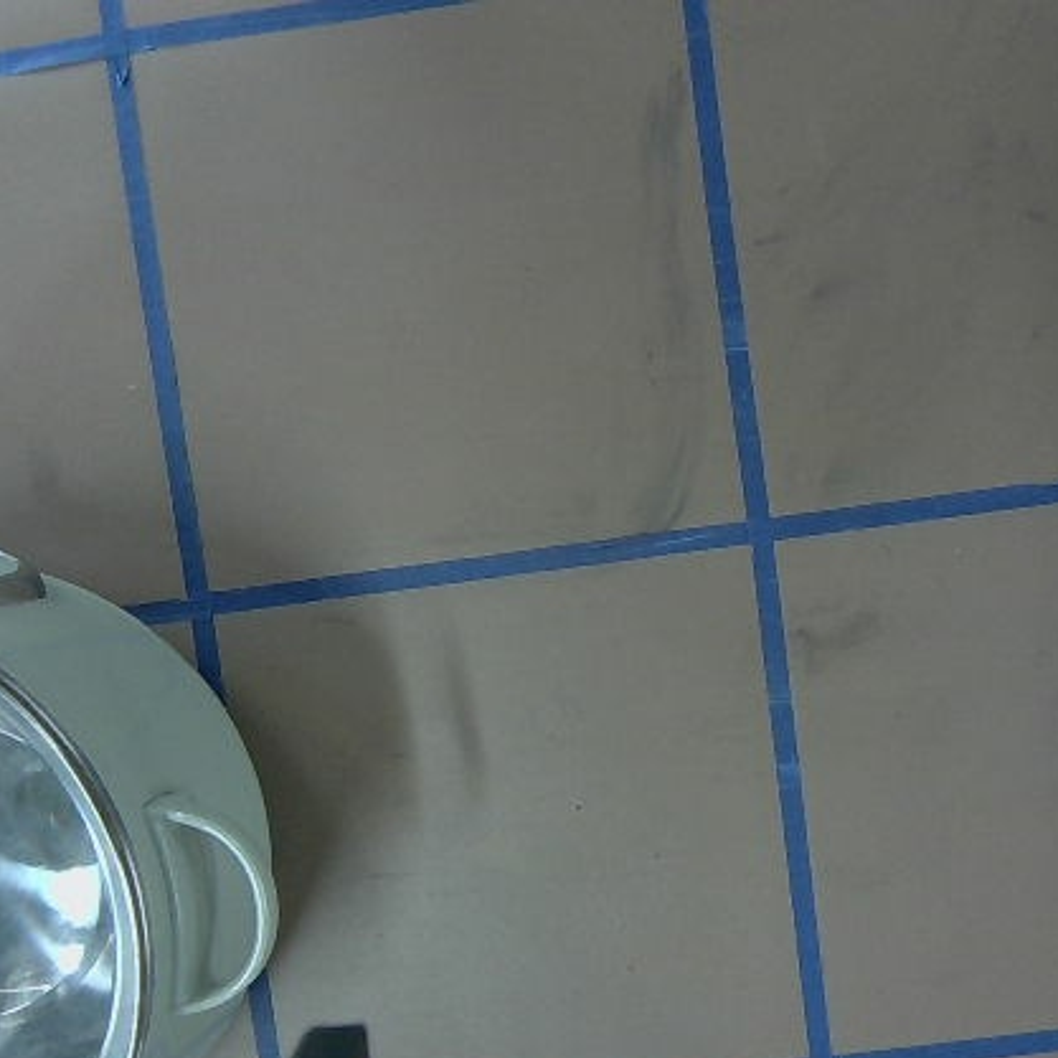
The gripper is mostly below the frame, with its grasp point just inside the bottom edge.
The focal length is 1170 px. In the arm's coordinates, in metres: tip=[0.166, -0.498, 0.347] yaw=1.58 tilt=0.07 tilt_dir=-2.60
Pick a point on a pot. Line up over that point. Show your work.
Pot: at (49, 899)
Spot straight below the gripper: (694, 720)
Error right in the image ≈ -0.234 m
Error up in the image ≈ -0.051 m
Image right, in the arm's axes = (cos(yaw), sin(yaw)) = (cos(1.58), sin(1.58)) = (-0.009, 1.000)
Image up, in the arm's axes = (-sin(yaw), cos(yaw)) = (-1.000, -0.009)
Move = error right × image right + error up × image up = -0.234 × (-0.009, 1.000) + (-0.051) × (-1.000, -0.009) = (0.053, -0.234) m
Goal = tip + move = (0.166, -0.498) + (0.053, -0.234) = (0.219, -0.732) m
Length of the move = √(0.053² + (-0.234)²) = 0.240 m
Already lined up (within 0.02 m)? 0.240 ≥ 0.02, so no
